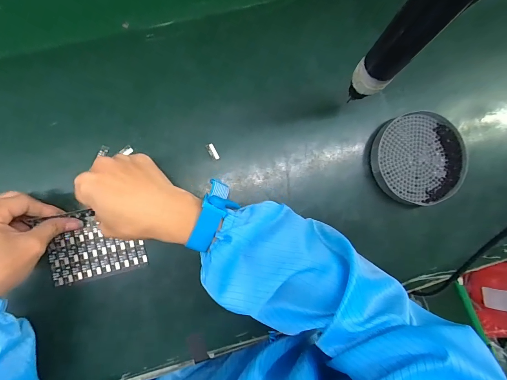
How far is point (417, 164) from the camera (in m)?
0.343
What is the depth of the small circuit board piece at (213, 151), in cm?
33.7
